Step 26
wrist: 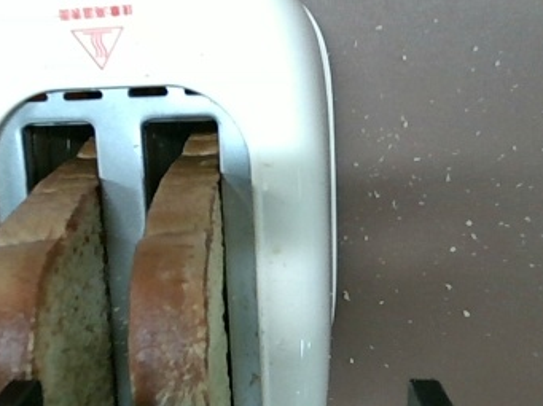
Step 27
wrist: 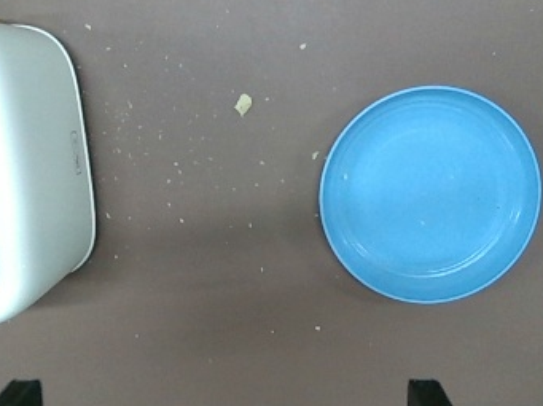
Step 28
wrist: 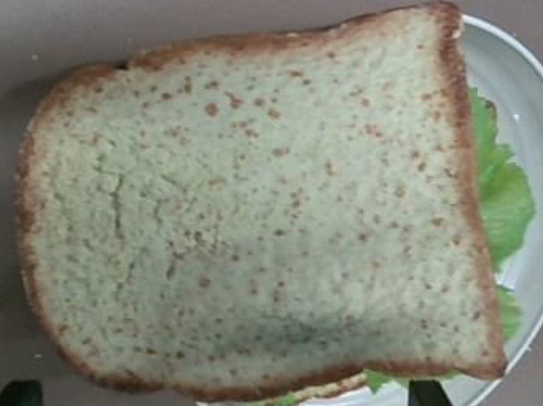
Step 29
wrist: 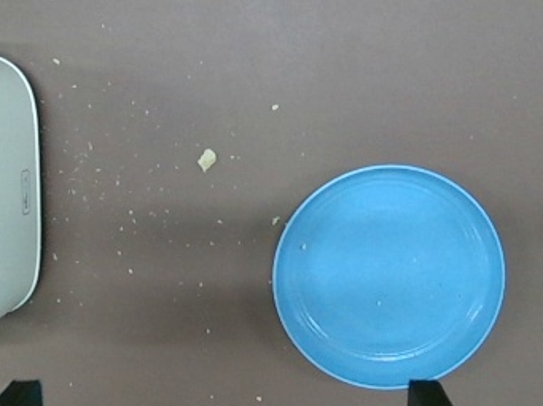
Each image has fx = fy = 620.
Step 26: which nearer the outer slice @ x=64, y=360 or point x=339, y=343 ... the outer slice @ x=64, y=360
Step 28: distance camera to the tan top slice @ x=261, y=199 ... 18.9 centimetres
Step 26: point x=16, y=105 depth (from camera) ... 19.7 centimetres
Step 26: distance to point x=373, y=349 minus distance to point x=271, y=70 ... 18.4 centimetres
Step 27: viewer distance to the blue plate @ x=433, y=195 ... 57.0 centimetres
